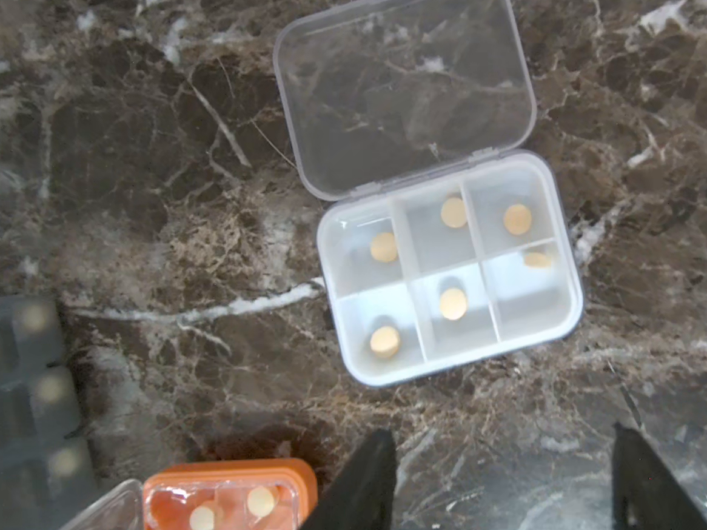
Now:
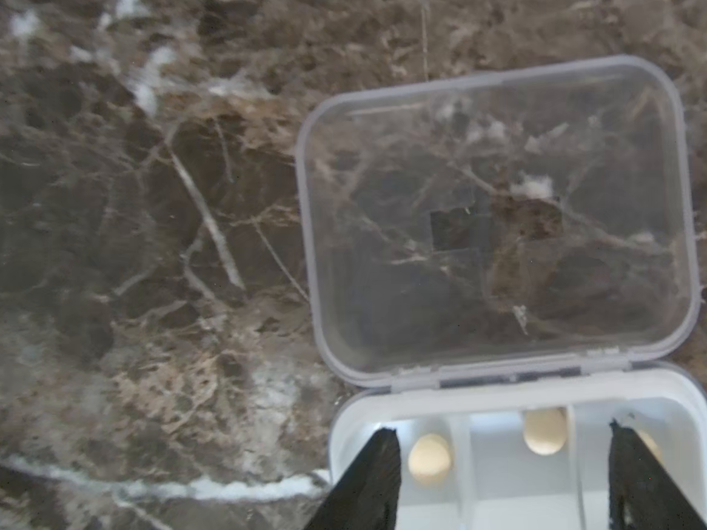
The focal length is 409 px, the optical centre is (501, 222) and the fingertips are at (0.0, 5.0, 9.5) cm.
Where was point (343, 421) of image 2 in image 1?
[322, 226]
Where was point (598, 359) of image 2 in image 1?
[479, 156]
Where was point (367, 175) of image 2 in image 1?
[322, 77]
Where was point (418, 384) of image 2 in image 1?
[368, 192]
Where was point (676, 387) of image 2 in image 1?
[530, 162]
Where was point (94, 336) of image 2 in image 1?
[154, 217]
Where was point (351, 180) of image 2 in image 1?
[312, 82]
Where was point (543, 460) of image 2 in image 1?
[456, 231]
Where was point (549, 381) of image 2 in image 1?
[450, 174]
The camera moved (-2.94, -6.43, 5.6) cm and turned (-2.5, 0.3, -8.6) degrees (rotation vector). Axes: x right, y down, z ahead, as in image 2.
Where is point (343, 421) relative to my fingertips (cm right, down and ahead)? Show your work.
Same point in image 1: (322, 226)
Lens distortion: small
With the camera's turn undone = (322, 226) rotated by (2.5, -0.3, 8.6) degrees = (322, 181)
Parallax in y = 181 - 421 = -240 px
Pixels from centre = 181 - 222 = -41 px
Depth = (focal length * move down - pixels from centre * move ahead) / parallax = (409 * (-6.43) - (-41) * 5.6) / (-240) = (-2629.87 - (-229.6)) / (-240) = -2400.27 / (-240) = 10.0 cm
Right of the camera ~ -3.9 cm
Down from the camera ~ 4.6 cm
Offset = (right, down, depth) - fingertips = (-3.9, 4.6, 10.0) - (0.0, 5.0, 9.5) = (-3.9, -0.4, 0.5) cm
Between the fingers? maybe
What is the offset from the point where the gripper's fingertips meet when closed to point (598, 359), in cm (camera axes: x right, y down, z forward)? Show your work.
Same point in image 1: (479, 156)
Lens distortion: small
With the camera's turn undone = (479, 156) rotated by (2.5, -0.3, 8.6) degrees = (488, 135)
Parallax in y = 135 - 359 = -224 px
Pixels from centre = 135 - 222 = -87 px
Depth = (focal length * move down - pixels from centre * move ahead) / parallax = (409 * (-6.43) - (-87) * 5.6) / (-224) = (-2629.87 - (-487.2)) / (-224) = -2142.67 / (-224) = 9.6 cm
Right of the camera ~ 2.3 cm
Down from the camera ~ 3.0 cm
Offset = (right, down, depth) - fingertips = (2.3, 3.0, 9.6) - (0.0, 5.0, 9.5) = (2.3, -2.0, 0.1) cm
Between the fingers? no
